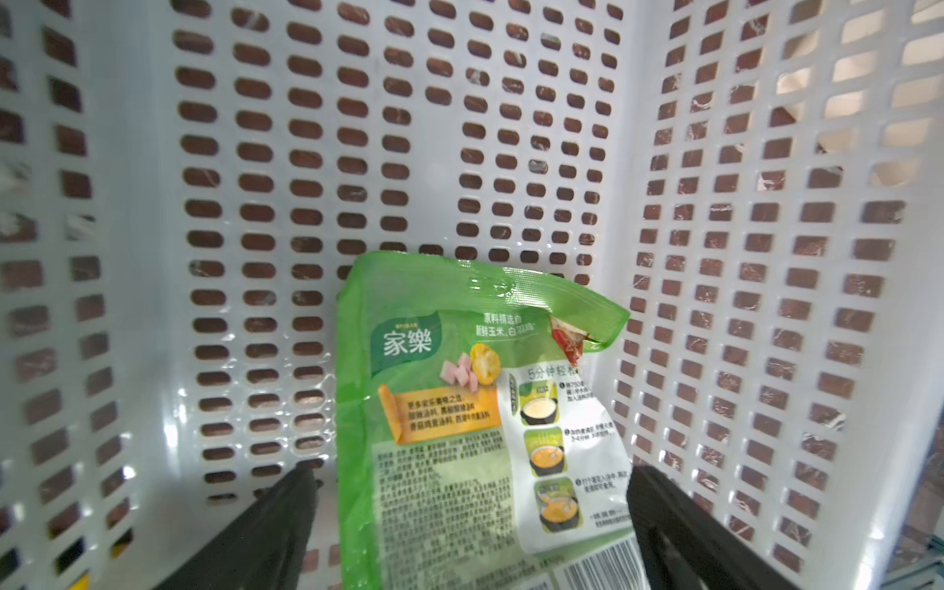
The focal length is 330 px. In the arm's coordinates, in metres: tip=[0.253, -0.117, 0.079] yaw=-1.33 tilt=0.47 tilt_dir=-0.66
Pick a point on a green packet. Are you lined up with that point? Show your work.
Green packet: pixel (483, 461)
Going straight down, the gripper lands at: (445, 432)
Error right in the picture ≈ 0.013 m
Error up in the picture ≈ -0.011 m
Picture right, in the arm's axes = (cos(yaw), sin(yaw)) = (cos(-1.33), sin(-1.33)) = (0.238, -0.971)
Picture up, in the arm's axes = (-sin(yaw), cos(yaw)) = (0.971, 0.238)
Move = error right × picture right + error up × picture up = 0.013 × (0.238, -0.971) + (-0.011) × (0.971, 0.238) = (-0.008, -0.015) m
Goal = tip + move = (0.253, -0.117) + (-0.008, -0.015) = (0.245, -0.132) m
Distance to move = √((-0.008)² + (-0.015)²) = 0.017 m
Lined up (within 0.02 m)? 0.017 < 0.02, so yes
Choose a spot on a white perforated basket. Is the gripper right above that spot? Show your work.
White perforated basket: pixel (696, 156)
Going straight down, the gripper lands at: (445, 432)
Error right in the picture ≈ 0.112 m
Error up in the picture ≈ 0.094 m
Picture right, in the arm's axes = (cos(yaw), sin(yaw)) = (cos(-1.33), sin(-1.33)) = (0.238, -0.971)
Picture up, in the arm's axes = (-sin(yaw), cos(yaw)) = (0.971, 0.238)
Move = error right × picture right + error up × picture up = 0.112 × (0.238, -0.971) + 0.094 × (0.971, 0.238) = (0.118, -0.086) m
Goal = tip + move = (0.253, -0.117) + (0.118, -0.086) = (0.371, -0.203) m
Distance to move = √(0.118² + (-0.086)²) = 0.146 m
Lined up (within 0.02 m)? 0.146 ≥ 0.02, so no
